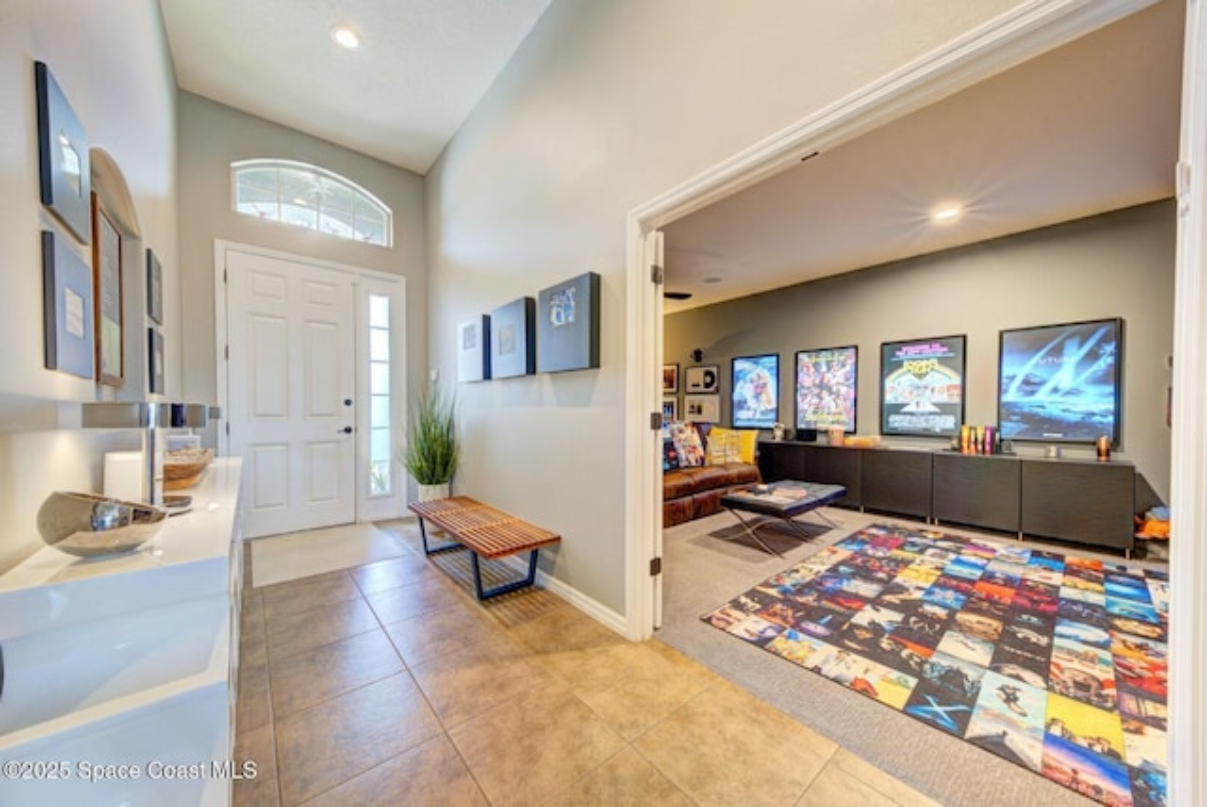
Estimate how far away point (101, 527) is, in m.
0.780
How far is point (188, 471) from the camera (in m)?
1.773
